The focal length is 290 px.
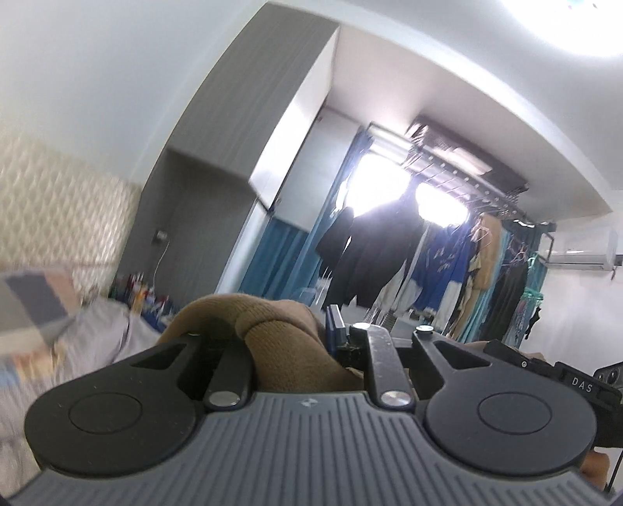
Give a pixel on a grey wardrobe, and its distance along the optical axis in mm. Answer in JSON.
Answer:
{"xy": [234, 156], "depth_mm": 1417}

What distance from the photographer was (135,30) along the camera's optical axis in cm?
74.9

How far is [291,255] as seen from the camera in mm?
2638

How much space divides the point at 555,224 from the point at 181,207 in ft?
11.678

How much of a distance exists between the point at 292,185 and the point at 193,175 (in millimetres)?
1085

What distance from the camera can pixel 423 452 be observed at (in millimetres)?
43

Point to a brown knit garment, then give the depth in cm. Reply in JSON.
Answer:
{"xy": [273, 335], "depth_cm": 8.6}

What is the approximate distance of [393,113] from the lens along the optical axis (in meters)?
2.377

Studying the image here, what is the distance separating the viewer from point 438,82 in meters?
1.748

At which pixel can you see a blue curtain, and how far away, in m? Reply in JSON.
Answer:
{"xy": [280, 253], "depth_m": 2.637}

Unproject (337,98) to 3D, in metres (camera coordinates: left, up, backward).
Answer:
(-0.239, 1.422, -2.516)

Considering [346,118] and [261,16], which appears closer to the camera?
[261,16]

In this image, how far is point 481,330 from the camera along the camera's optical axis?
6.876ft

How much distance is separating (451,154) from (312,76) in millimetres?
1355

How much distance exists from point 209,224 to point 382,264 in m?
1.084

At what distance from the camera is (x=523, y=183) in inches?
86.53

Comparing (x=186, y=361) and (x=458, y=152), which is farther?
(x=458, y=152)

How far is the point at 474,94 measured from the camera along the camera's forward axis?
165.8 centimetres

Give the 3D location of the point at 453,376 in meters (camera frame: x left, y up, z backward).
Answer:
(-0.037, -0.034, -0.066)

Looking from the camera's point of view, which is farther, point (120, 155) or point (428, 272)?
point (428, 272)
